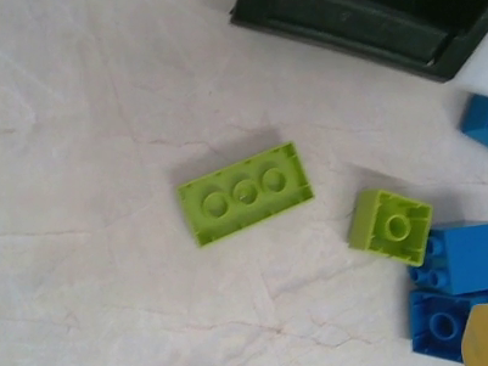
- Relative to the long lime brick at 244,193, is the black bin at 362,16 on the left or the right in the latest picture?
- right
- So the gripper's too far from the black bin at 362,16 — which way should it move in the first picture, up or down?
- up
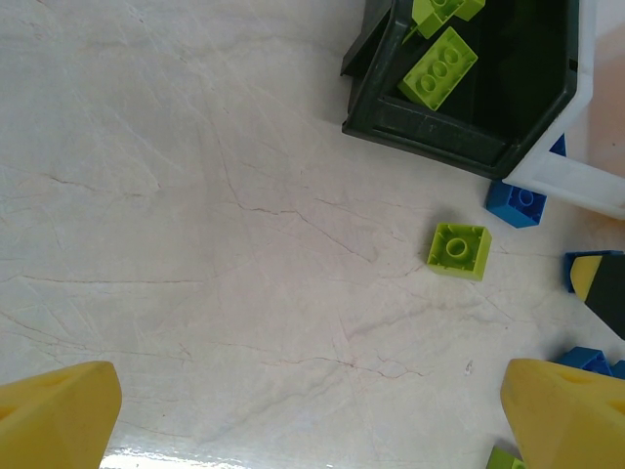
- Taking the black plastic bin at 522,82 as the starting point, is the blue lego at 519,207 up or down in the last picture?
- down
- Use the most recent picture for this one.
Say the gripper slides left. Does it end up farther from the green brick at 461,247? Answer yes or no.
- yes
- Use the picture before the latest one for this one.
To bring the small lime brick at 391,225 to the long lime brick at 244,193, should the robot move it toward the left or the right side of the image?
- left
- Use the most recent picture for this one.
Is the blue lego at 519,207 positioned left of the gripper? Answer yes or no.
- no
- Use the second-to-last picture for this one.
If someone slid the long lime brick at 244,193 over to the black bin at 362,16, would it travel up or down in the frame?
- up
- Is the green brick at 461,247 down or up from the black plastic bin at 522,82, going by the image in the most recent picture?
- down
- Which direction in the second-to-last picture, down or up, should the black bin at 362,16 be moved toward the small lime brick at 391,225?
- down
